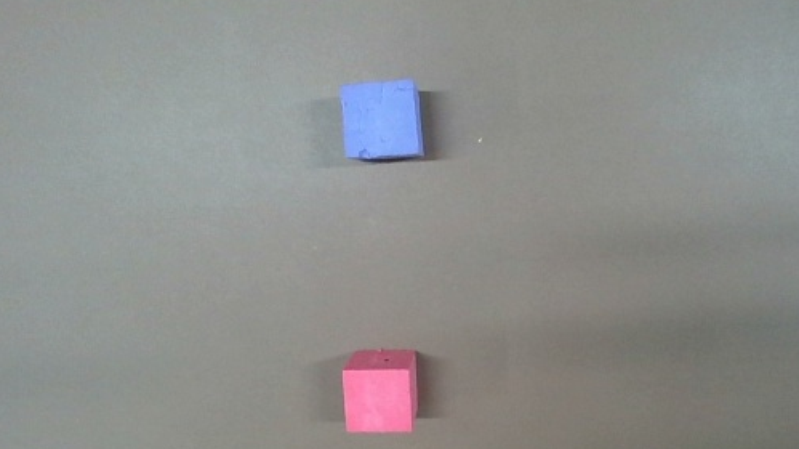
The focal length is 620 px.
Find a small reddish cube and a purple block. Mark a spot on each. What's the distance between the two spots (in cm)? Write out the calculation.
Small reddish cube: at (378, 377), depth ≈ 55.0 cm
Purple block: at (378, 109), depth ≈ 50.6 cm
Offset across the image ≈ 22.4 cm
Depth offset = 55.0 - 50.6 = 4.4 cm
Straight-line distance = √(offset across the image² + depth offset²) = √(22.4² + 4.4²) = 22.8 cm
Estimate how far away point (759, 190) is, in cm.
56.3
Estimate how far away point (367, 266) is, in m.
0.588
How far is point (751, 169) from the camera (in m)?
0.560
